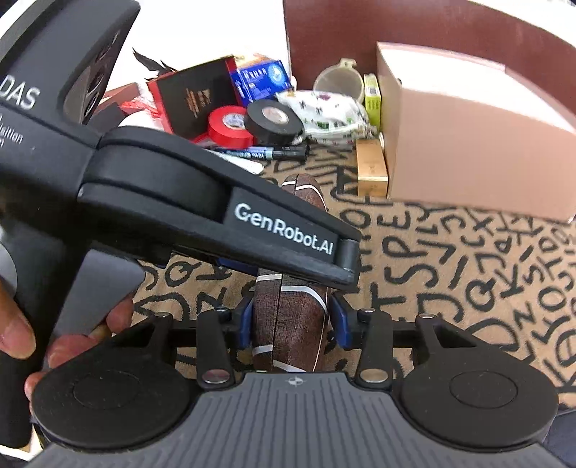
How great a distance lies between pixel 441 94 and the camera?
16.6 centimetres

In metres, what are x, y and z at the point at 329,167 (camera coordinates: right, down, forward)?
(0.041, -0.078, 0.310)

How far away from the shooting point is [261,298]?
0.371 ft

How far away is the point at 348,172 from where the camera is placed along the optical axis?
11.82 inches

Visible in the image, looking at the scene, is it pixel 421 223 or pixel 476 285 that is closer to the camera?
pixel 476 285

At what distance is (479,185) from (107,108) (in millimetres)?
507

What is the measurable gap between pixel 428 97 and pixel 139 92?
630 millimetres

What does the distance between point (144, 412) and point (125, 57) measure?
716 mm

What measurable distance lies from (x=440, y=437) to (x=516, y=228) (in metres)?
0.273

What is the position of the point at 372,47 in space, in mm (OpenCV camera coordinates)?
(134, -326, 375)

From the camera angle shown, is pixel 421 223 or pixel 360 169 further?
pixel 360 169

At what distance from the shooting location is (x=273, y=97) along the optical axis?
365 millimetres

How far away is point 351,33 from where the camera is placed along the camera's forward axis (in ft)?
1.197

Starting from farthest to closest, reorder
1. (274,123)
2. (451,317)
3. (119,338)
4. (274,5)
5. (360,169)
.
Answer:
(274,5) > (274,123) > (360,169) > (451,317) > (119,338)

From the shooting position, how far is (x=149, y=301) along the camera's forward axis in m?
0.202

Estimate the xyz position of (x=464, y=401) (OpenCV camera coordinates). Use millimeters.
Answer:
(37, 36, 42)

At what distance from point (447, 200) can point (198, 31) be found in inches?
21.19

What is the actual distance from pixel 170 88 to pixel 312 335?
31.1cm

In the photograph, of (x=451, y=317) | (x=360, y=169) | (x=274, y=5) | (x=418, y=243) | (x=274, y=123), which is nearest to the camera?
(x=451, y=317)

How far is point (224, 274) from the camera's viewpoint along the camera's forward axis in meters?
0.217

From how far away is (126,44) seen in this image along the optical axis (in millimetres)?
417

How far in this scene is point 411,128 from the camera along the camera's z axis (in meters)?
0.197

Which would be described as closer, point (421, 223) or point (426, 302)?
point (426, 302)
